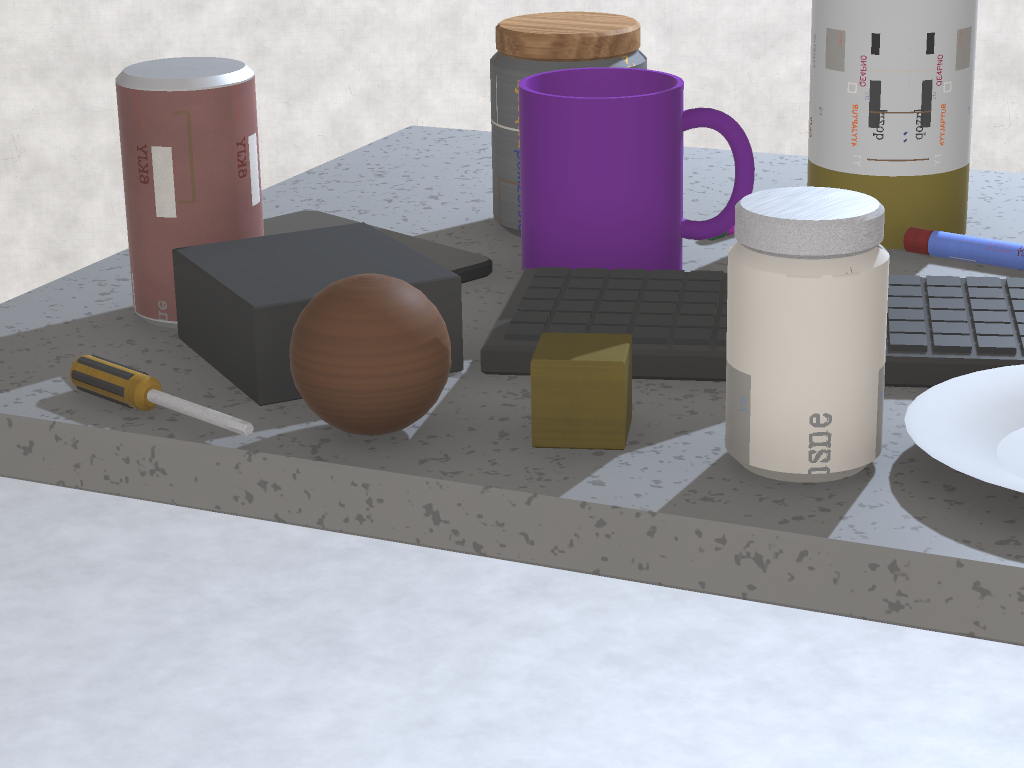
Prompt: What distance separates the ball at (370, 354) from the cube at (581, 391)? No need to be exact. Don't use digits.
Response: eighty-six millimetres

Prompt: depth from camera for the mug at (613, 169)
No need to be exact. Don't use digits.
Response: one thousand forty-nine millimetres

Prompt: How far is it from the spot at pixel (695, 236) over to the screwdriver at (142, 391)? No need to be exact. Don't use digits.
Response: three hundred twenty-three millimetres

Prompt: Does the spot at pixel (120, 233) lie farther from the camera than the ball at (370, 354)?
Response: yes

